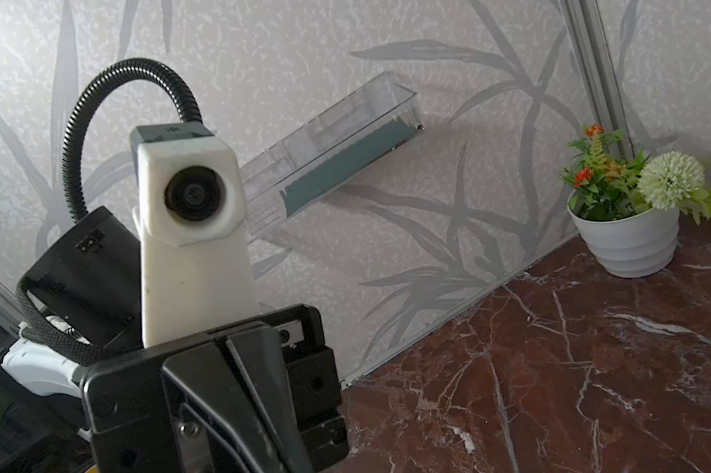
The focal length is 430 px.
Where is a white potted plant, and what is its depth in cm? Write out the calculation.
Location: (629, 199)
Edge pixels: (638, 276), (681, 153)
Size in the image = √((681 - 638)² + (276 - 153)²) = 130 px
Actual size ≈ 17.6 cm
Distance from the camera = focal length × actual size / size in the image = 430 × 17.6 / 130 = 58.2 cm
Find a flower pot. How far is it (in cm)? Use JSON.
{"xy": [633, 243], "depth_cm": 57.9}
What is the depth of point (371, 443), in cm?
67.4
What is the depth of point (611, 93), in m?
0.714
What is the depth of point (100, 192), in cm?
68.9
